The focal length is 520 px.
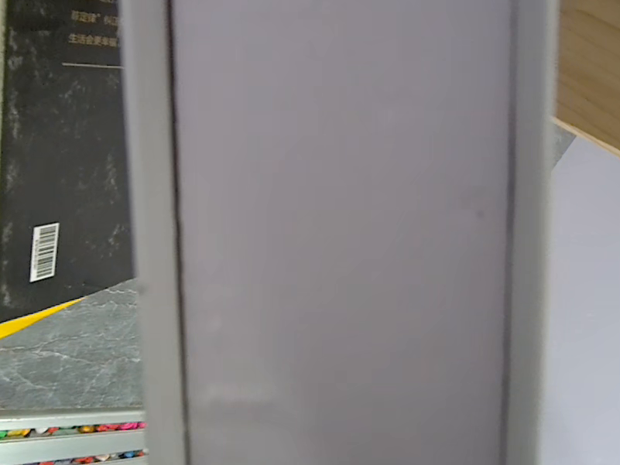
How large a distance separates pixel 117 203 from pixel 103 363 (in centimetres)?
15.2

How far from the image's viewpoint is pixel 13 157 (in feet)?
0.646

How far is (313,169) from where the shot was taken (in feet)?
0.200

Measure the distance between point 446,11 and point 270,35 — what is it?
2.0 centimetres

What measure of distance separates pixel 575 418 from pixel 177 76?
813 mm

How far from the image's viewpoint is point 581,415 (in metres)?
0.717

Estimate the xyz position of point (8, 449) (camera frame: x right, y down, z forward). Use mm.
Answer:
(-193, 131, 341)

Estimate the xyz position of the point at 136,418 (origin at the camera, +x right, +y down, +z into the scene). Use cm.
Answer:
(-13.3, 13.5, 40.9)

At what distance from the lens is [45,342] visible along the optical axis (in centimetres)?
31.4

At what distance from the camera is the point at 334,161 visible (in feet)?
0.199

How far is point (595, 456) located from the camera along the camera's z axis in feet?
2.303

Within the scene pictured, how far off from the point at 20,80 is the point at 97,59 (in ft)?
0.095

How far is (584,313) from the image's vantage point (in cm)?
73.1

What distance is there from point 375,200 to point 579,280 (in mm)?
783

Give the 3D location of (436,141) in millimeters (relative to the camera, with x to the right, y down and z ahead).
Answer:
(15, -10, 60)

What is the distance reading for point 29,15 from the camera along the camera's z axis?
178 millimetres

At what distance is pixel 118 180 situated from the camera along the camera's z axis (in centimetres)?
24.0
